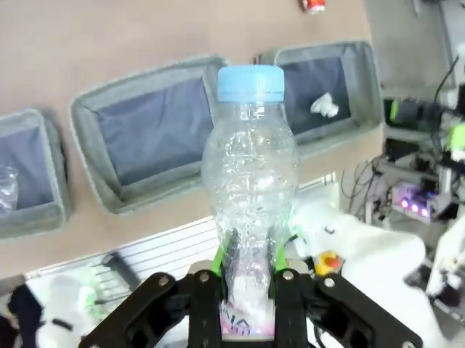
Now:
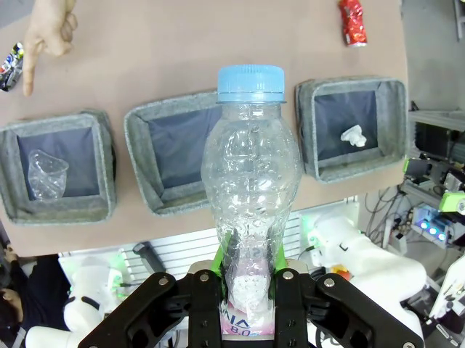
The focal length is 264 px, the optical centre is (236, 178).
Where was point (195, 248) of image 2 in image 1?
[169, 252]
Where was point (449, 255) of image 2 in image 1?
[434, 230]
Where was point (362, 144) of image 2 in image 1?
[335, 113]
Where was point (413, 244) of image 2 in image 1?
[396, 224]
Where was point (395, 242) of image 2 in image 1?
[378, 224]
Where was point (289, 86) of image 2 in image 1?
[248, 58]
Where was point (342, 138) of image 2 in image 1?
[312, 110]
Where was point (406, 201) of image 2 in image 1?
[383, 181]
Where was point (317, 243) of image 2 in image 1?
[300, 231]
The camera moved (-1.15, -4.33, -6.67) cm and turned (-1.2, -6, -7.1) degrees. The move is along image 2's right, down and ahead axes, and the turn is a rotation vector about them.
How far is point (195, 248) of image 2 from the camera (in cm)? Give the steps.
Match in image 1: (169, 252)
Lens distortion: too large to triangulate
Depth ≈ 81.3 cm
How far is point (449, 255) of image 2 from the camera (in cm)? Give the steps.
Match in image 1: (434, 230)
Lens distortion: too large to triangulate
Depth ≈ 259.4 cm
